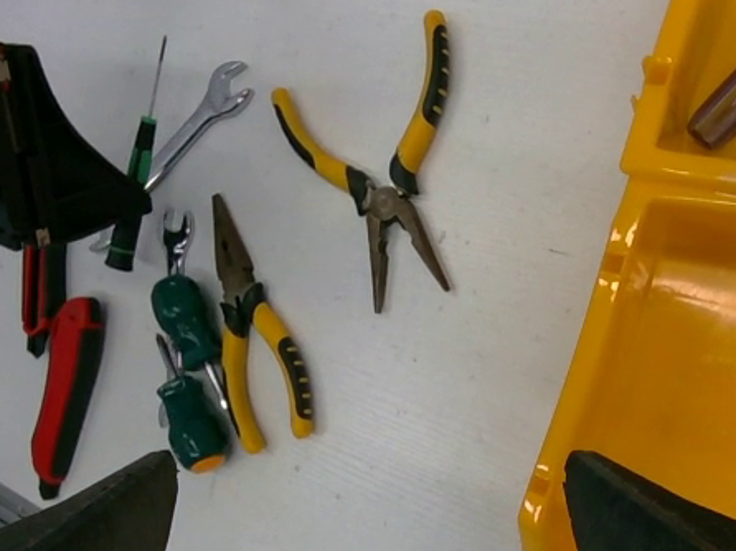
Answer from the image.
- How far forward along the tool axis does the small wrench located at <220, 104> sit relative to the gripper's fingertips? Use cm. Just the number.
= 32.0
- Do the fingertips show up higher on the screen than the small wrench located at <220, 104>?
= no
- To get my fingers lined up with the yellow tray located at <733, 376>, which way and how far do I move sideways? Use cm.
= right by 15.9
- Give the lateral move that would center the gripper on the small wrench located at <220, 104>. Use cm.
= left by 9.5
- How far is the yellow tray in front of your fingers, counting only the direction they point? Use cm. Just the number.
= 10.1
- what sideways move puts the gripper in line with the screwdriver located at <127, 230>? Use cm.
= left by 15.7
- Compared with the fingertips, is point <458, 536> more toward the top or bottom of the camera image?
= bottom
